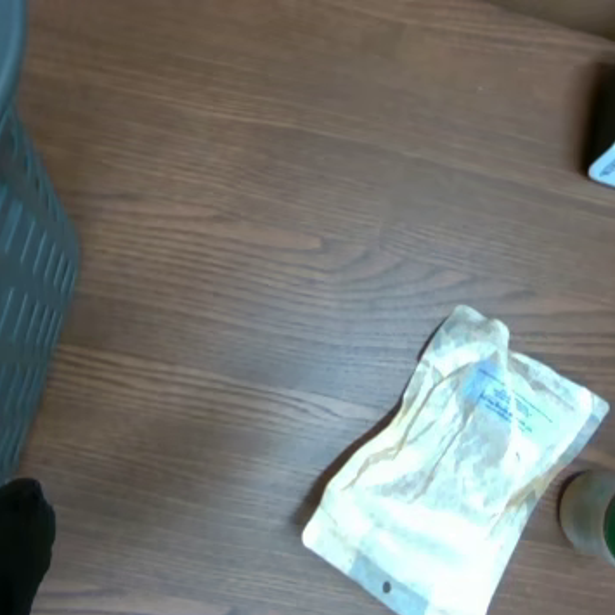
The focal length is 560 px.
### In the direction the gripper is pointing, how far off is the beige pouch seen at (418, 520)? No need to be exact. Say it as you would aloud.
nine inches

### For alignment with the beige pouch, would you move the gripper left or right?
right

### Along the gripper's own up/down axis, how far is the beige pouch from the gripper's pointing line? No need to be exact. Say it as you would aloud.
down ten inches

